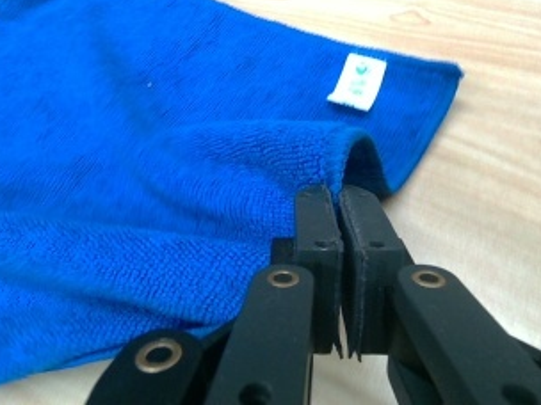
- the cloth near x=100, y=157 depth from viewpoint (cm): 19.6
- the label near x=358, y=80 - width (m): 0.020
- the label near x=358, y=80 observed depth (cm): 18.8
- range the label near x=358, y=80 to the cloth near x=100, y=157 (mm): 135
